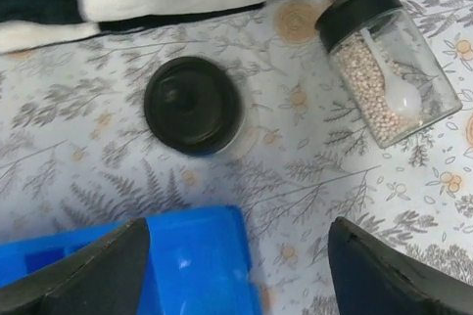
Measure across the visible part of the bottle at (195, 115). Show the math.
Physical size ≈ 5.8 cm
Endpoints: (163, 143), (234, 83)
Size in the image = √((234 - 163)² + (143 - 83)²) = 93 px
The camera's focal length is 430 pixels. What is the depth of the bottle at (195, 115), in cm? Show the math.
Depth = focal length × physical size / size in the image = 430 × 5.8 / 93 = 26.8 cm
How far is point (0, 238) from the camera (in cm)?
40.0
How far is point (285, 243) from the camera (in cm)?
36.0
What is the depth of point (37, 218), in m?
0.395
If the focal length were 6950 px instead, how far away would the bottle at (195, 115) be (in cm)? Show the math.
Depth = focal length × physical size / size in the image = 6950 × 5.8 / 93 = 433.4 cm
